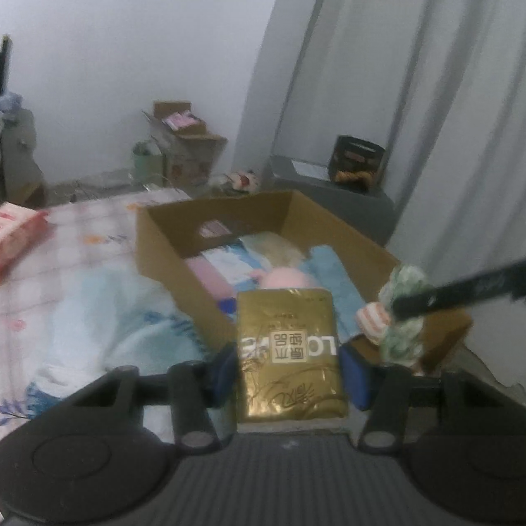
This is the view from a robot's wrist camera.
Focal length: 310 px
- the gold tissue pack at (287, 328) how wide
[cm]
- 4.3 cm
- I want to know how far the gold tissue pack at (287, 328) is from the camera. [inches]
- 5.4 in
